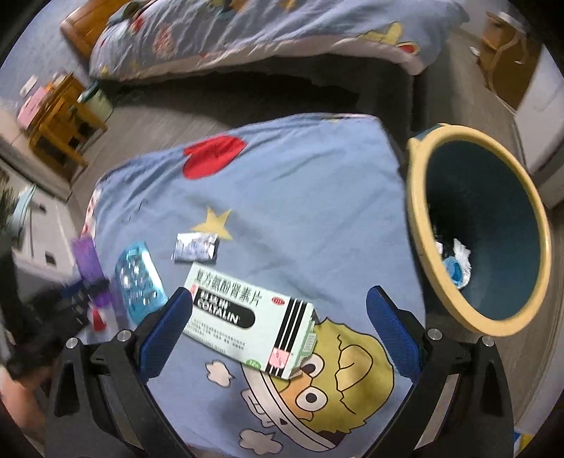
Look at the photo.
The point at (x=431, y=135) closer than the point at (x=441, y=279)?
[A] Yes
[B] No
[B]
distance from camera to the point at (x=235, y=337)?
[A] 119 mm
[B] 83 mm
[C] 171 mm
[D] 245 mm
[C]
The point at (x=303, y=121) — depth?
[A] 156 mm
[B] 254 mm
[B]
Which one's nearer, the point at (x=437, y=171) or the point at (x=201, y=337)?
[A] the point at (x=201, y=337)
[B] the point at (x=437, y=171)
[A]
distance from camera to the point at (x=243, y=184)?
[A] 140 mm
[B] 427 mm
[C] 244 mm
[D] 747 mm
[C]
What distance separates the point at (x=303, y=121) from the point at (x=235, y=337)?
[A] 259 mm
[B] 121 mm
[A]
